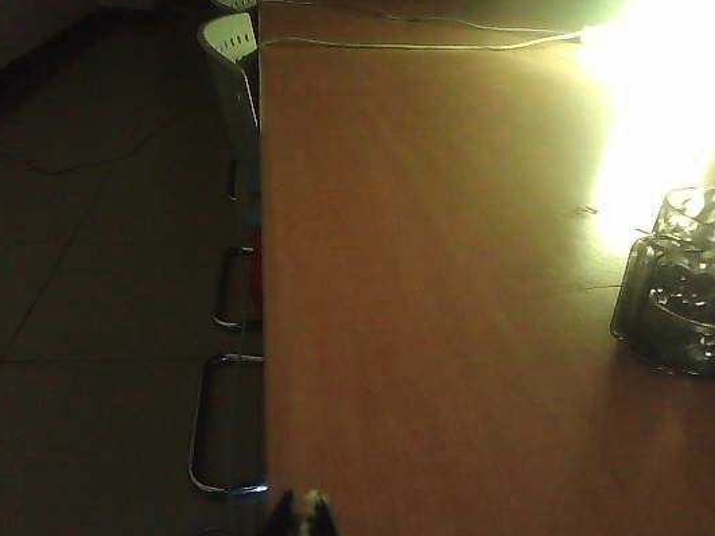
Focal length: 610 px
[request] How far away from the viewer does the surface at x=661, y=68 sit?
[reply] approx. 1.34 meters
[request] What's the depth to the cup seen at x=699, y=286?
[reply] approx. 0.35 meters
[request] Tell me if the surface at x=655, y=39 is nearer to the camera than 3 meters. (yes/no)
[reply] yes
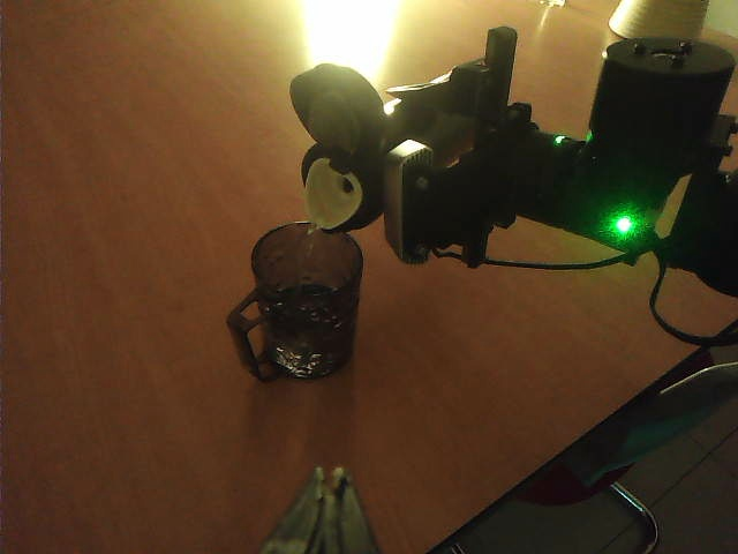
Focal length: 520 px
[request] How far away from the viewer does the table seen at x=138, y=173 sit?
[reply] approx. 0.59 meters
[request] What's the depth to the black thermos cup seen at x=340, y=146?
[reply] approx. 0.31 meters
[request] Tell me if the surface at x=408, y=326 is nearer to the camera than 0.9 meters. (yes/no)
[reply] yes
